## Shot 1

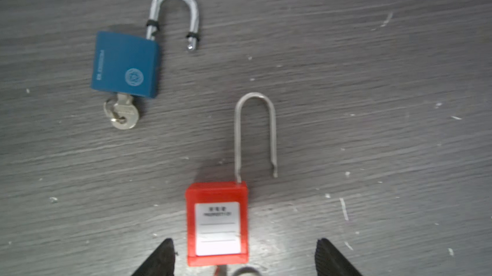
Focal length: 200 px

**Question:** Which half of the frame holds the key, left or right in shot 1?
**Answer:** left

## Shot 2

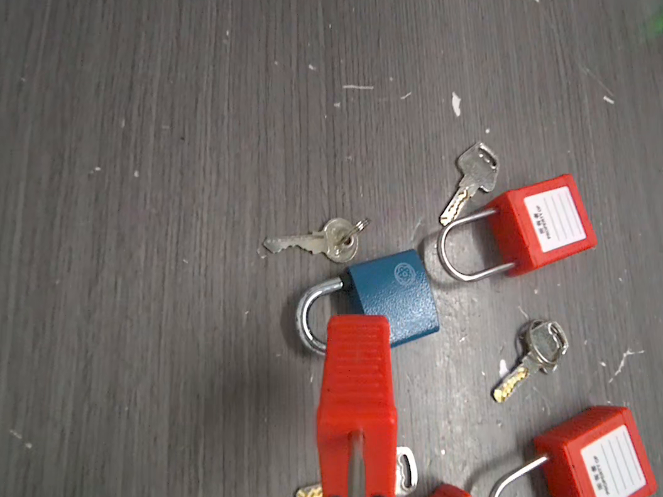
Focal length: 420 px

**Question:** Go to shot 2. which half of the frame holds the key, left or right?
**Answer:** right

